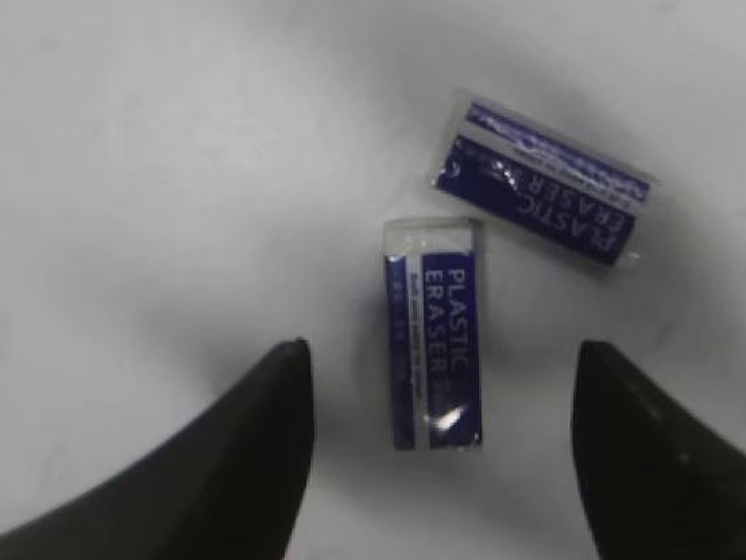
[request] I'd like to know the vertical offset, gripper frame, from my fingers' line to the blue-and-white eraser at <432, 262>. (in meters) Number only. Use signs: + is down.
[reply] -0.013
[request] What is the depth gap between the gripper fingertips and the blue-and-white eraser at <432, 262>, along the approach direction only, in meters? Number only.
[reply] 0.032
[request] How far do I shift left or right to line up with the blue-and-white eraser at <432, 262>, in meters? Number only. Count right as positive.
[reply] -0.002
